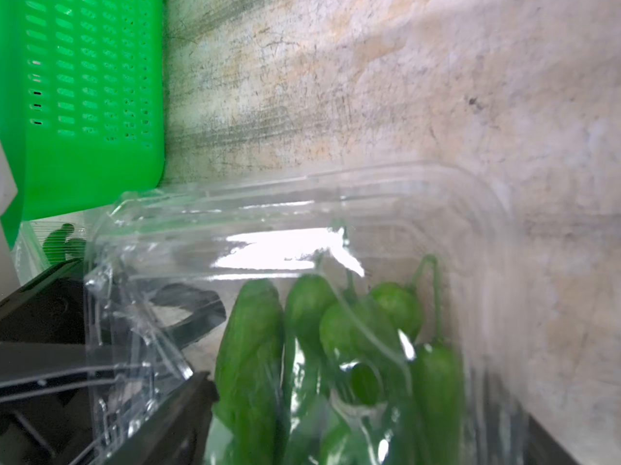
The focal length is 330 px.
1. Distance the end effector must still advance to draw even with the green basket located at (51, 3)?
14.5cm
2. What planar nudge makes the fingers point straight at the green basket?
Left by 16.2cm, up by 10.3cm
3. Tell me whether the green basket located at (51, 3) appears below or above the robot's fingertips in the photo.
Above
